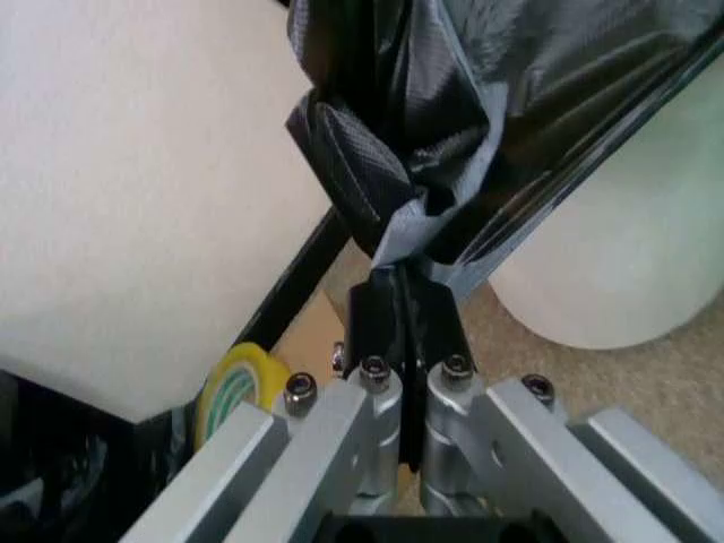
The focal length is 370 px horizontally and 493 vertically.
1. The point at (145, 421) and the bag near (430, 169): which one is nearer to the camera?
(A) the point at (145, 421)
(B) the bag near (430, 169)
(B) the bag near (430, 169)
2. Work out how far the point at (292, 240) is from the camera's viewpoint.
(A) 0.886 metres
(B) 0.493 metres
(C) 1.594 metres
(B) 0.493 metres
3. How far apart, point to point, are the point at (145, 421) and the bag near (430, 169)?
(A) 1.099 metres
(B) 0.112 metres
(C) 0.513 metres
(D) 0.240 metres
(C) 0.513 metres
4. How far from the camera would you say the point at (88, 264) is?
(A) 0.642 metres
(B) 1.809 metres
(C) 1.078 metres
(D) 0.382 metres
(D) 0.382 metres
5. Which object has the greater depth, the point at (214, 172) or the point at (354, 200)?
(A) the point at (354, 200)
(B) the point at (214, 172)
(B) the point at (214, 172)
